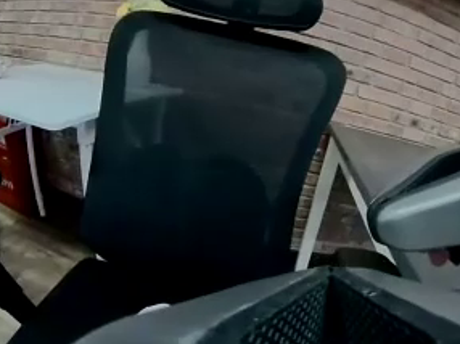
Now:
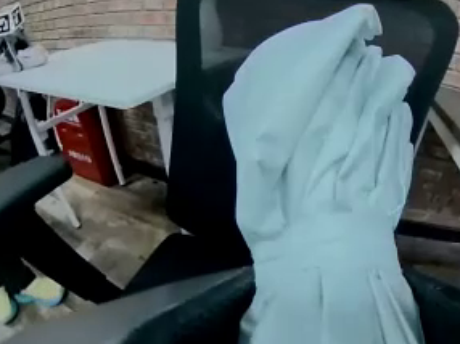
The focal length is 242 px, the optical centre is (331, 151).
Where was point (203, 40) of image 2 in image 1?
[129, 77]
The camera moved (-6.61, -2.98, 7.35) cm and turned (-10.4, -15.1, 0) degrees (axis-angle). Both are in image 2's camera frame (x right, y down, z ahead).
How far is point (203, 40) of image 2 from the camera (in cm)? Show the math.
In image 1: (129, 77)
Lens distortion: too large to triangulate
Depth by eye ≈ 39.6 cm
